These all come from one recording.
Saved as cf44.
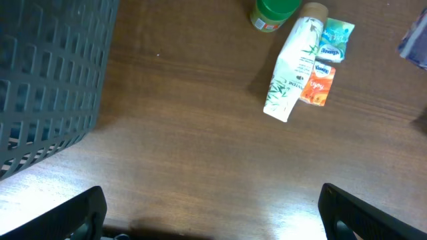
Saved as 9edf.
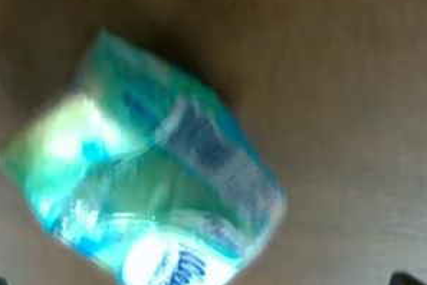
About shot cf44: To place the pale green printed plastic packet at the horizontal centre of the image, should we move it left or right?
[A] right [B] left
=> [B]
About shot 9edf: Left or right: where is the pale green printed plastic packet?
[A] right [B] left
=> [B]
